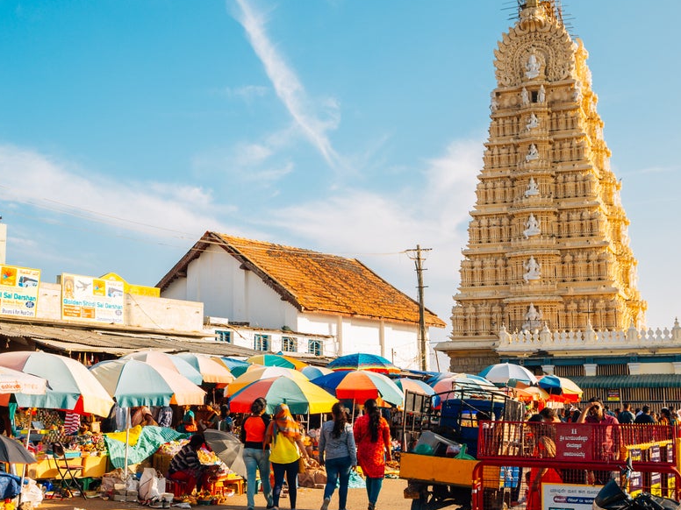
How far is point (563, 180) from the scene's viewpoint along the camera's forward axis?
142ft

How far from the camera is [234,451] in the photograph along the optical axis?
599 inches

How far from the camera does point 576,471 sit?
29.0 feet

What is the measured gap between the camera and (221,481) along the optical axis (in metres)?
14.1

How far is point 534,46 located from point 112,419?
33.5 metres

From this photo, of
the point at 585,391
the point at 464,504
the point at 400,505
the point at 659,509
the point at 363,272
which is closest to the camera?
the point at 659,509

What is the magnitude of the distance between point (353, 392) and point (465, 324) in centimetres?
2571

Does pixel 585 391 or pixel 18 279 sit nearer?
pixel 18 279

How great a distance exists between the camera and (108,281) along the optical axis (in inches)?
1207

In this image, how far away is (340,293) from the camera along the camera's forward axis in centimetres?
4553

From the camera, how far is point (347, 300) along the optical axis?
148 feet

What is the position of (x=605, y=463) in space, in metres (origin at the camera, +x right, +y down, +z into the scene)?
(2.48, 1.96, 8.18)

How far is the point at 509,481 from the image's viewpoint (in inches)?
429

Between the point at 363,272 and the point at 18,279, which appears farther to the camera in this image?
the point at 363,272

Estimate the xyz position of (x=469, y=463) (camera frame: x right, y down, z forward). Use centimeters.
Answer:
(168, 273, 1126)

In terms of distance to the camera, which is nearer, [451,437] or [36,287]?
[451,437]

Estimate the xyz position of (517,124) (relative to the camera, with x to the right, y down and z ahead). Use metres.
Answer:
(9.03, -6.67, 44.80)

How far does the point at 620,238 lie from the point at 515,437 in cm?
4136

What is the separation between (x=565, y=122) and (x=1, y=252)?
27.9 metres

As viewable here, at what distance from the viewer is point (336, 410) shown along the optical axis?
12.5 m

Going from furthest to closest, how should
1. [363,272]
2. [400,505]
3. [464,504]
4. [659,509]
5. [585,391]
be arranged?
1. [363,272]
2. [585,391]
3. [400,505]
4. [464,504]
5. [659,509]

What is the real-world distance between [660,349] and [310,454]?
23031mm

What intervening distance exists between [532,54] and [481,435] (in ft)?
128
